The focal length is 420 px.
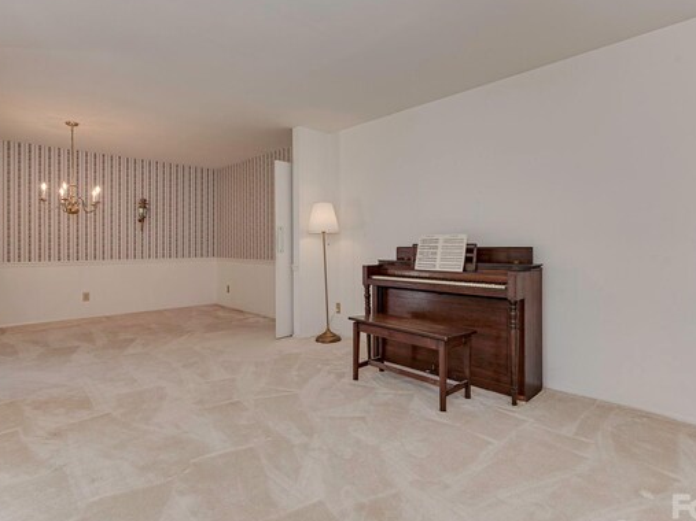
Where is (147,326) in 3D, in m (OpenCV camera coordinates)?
(-2.52, 0.83, 5.56)

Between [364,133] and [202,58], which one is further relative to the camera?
[364,133]

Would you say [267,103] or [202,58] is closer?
[202,58]

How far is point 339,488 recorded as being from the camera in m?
1.88

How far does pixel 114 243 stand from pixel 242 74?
4.45 meters

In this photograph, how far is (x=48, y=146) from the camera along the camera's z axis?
19.5 ft

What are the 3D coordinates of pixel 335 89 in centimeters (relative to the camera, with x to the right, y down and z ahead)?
(-10, -147, 358)

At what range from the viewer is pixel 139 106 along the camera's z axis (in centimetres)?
412

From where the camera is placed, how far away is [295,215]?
479 centimetres

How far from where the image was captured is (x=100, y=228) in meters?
6.49

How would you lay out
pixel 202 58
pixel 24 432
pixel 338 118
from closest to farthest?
pixel 24 432, pixel 202 58, pixel 338 118

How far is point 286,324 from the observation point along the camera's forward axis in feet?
16.0

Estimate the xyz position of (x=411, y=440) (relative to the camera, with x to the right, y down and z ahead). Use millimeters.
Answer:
(347, 973, 2301)

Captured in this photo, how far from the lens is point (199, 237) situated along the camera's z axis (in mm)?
7502

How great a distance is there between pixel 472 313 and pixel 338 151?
275 centimetres

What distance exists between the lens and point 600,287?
9.04ft

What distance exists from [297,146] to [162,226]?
3.46m

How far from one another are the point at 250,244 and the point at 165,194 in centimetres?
172

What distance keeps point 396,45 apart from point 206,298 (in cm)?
591

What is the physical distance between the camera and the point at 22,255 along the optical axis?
5901 mm

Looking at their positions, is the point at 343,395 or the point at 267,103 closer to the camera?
the point at 343,395

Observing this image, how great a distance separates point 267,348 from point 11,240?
13.3 ft

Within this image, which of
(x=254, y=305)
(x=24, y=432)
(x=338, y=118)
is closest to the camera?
(x=24, y=432)
